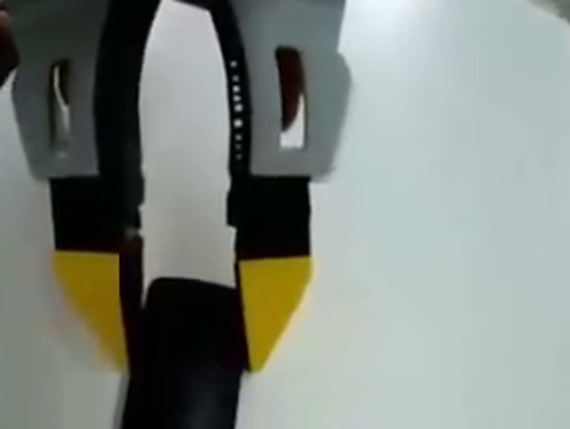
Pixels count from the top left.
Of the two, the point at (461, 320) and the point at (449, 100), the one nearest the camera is the point at (461, 320).
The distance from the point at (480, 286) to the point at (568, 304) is 6.4 cm.
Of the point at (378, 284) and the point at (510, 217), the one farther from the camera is the point at (510, 217).
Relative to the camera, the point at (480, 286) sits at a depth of 18.4 cm.
